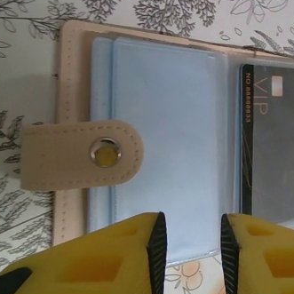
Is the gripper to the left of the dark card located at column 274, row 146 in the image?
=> yes
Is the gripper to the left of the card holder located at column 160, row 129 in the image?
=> no
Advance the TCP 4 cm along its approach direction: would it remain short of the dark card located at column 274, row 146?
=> yes
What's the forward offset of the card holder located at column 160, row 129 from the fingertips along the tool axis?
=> around 0.058 m
